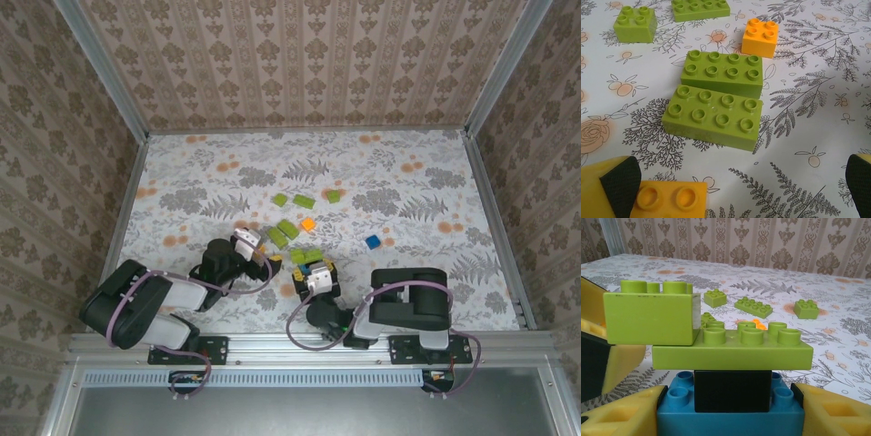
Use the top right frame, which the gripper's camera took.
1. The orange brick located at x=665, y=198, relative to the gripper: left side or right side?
Left
